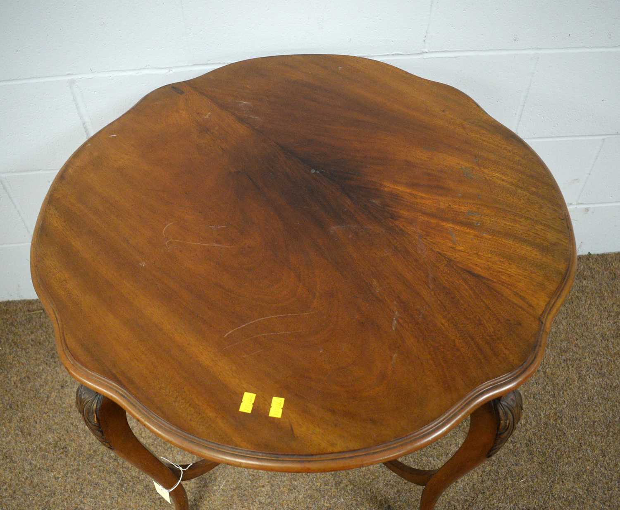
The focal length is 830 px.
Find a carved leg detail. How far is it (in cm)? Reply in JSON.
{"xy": [506, 418], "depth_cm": 106.4}
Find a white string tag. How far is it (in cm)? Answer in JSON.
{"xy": [163, 489], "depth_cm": 134.5}
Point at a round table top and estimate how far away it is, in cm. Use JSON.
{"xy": [302, 260], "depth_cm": 111.9}
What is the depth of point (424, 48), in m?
1.55
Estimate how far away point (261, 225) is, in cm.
116.6
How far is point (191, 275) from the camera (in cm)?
110.2
